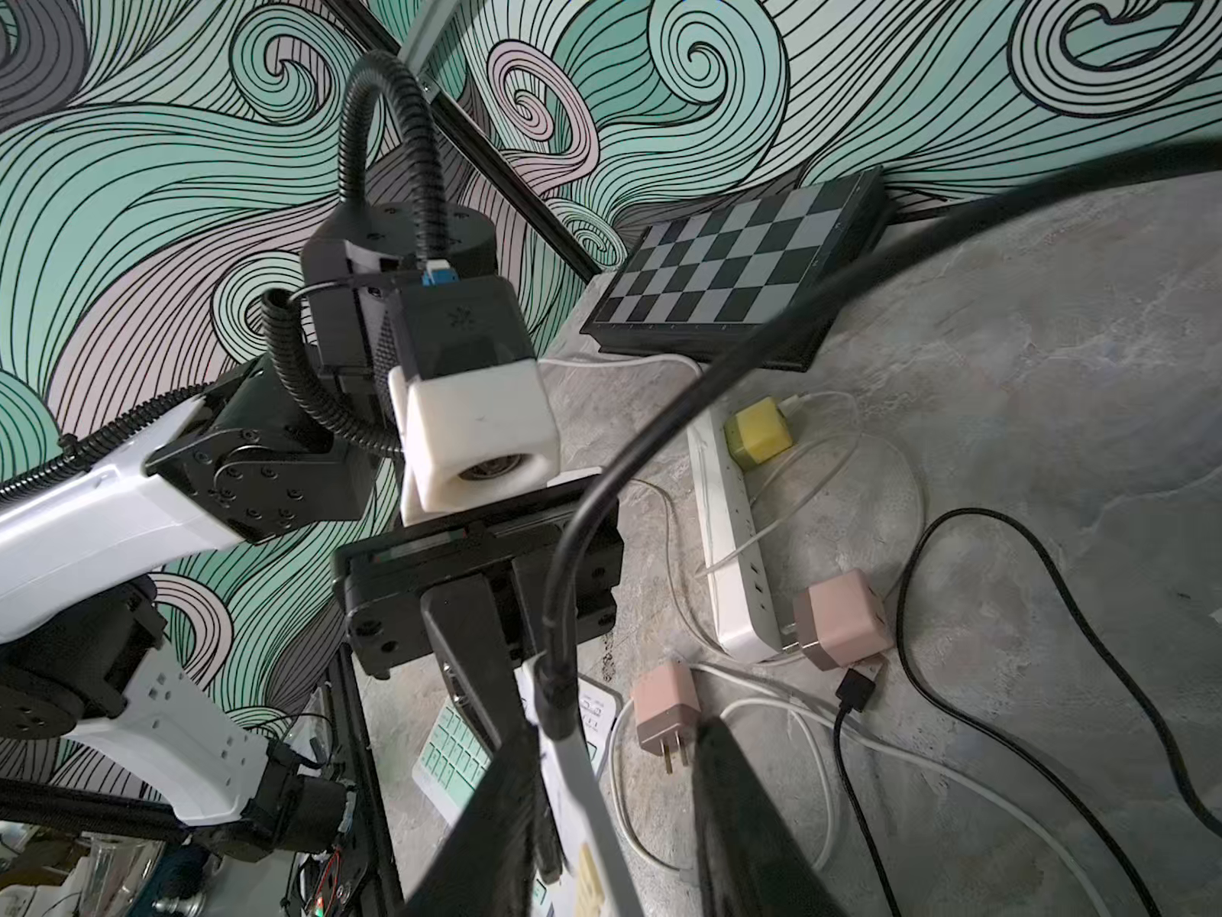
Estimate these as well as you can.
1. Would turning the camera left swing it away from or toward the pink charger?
away from
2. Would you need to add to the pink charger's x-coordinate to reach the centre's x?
no
